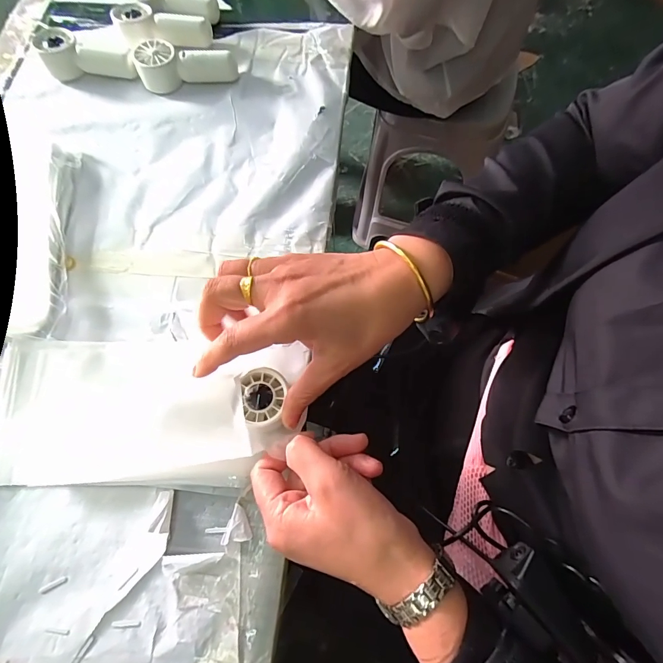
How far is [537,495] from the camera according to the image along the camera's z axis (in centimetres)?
27.5

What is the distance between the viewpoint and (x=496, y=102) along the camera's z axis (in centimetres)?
79.1

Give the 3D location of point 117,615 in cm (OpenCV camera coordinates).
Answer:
(-15.3, 20.3, 28.0)

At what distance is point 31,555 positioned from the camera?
293mm

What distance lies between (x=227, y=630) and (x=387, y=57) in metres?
0.795

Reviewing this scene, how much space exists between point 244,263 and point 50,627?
292 millimetres

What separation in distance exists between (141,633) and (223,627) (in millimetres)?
57

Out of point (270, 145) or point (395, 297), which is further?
point (270, 145)

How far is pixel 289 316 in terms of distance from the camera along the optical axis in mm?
241

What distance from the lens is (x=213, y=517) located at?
30.1 cm

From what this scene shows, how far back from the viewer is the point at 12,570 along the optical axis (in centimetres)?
29.0

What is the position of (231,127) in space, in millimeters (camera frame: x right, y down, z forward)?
(-113, -230, 442)

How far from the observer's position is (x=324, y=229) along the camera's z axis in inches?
15.48

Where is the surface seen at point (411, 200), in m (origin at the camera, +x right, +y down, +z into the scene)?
(0.274, -0.450, 1.346)

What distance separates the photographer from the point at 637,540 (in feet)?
0.532

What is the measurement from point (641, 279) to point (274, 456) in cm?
24.4

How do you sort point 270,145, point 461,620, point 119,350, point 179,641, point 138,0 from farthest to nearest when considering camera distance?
1. point 138,0
2. point 270,145
3. point 119,350
4. point 179,641
5. point 461,620

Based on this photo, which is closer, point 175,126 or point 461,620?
point 461,620

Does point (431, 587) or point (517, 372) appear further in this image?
point (517, 372)

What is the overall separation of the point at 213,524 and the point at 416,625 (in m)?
0.160

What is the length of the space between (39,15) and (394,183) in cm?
102.3

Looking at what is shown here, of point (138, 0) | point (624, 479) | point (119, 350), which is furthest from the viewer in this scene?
point (138, 0)

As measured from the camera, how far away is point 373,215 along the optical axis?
3.652 ft
